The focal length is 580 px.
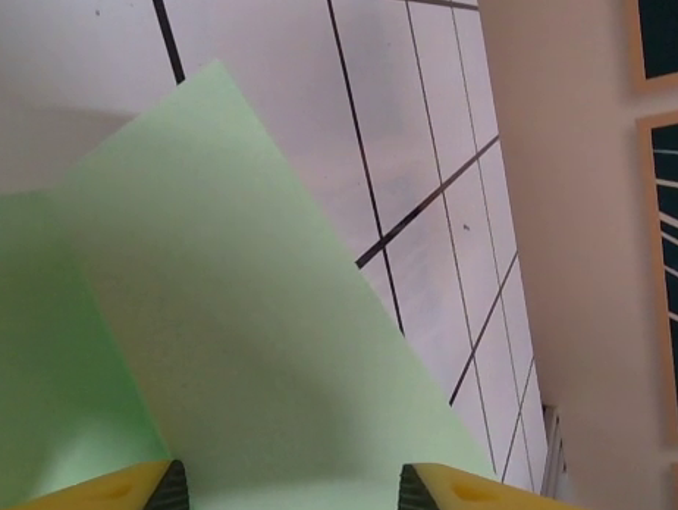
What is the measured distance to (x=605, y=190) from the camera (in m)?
0.558

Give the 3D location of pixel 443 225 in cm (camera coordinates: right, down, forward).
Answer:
(5.6, -1.6, 32.3)

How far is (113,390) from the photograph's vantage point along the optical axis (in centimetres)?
10.8

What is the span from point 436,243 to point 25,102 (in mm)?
237

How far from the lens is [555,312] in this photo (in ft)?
1.998

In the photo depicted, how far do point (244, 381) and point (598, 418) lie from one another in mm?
628

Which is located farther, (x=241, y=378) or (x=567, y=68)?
(x=567, y=68)

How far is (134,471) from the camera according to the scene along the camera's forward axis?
8.1 centimetres

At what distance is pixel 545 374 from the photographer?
0.634m

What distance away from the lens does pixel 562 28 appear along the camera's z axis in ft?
1.733

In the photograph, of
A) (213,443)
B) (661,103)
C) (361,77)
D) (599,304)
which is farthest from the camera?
(599,304)

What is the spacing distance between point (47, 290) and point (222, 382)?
0.118 feet

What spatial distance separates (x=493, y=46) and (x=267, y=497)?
530mm

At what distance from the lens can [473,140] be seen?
40.5 cm

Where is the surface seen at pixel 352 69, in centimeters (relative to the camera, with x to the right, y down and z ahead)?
(0.5, -7.2, 23.2)

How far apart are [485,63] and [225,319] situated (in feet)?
1.425

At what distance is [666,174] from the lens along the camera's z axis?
21.21 inches

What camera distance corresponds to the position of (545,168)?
0.569 meters

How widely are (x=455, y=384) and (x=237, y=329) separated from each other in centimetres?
24.1

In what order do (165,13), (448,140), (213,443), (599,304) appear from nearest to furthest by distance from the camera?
1. (213,443)
2. (165,13)
3. (448,140)
4. (599,304)

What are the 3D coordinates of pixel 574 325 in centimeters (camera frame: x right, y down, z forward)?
(23.7, 7.2, 60.7)

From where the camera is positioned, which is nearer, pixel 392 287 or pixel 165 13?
pixel 165 13

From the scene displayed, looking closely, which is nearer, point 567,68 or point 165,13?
point 165,13
